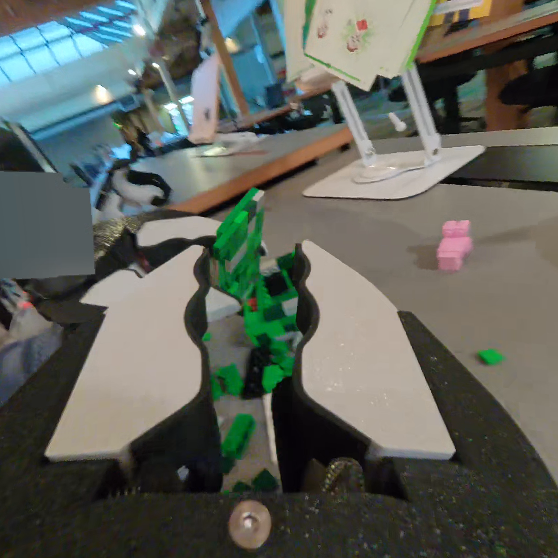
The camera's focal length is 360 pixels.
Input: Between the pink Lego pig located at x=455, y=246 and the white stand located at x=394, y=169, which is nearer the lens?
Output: the pink Lego pig
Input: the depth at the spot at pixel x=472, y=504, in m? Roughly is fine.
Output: 0.06 meters
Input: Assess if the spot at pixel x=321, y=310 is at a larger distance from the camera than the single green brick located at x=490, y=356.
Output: nope
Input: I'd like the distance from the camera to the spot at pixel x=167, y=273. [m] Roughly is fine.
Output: 0.11 meters
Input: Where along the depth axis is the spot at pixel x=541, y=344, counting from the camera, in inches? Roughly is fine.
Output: 8 inches
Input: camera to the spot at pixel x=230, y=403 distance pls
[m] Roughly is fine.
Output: 0.24 meters
